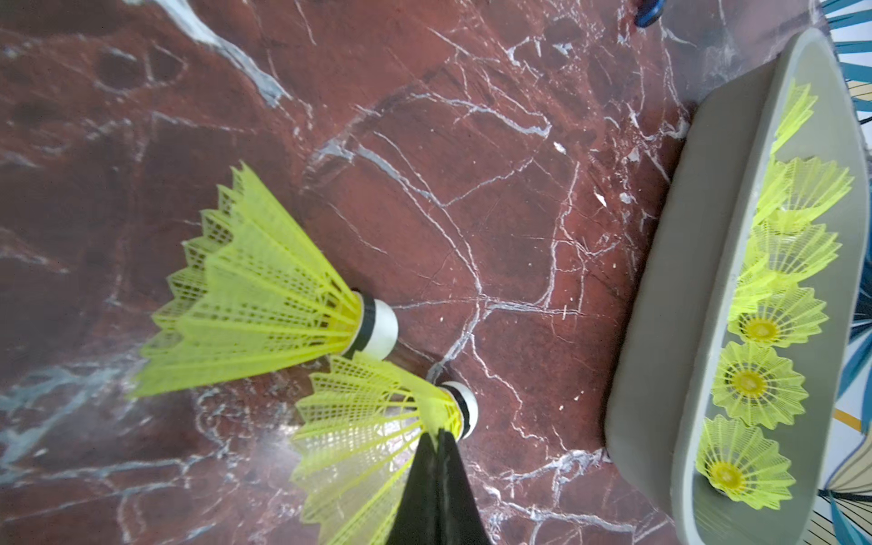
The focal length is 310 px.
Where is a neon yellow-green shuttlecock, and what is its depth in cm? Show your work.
Location: (740, 460)
Edge pixels: (732, 499), (759, 429)
Apparent size = √((759 − 732)² + (499 − 429)²) = 75 px
Real size ≈ 7.0 cm
Depth = focal length × real size ÷ apparent size = 310 × 7.0 ÷ 75 = 28.9 cm
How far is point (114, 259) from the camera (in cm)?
10.2
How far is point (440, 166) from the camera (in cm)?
15.6
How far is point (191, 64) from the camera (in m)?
0.109
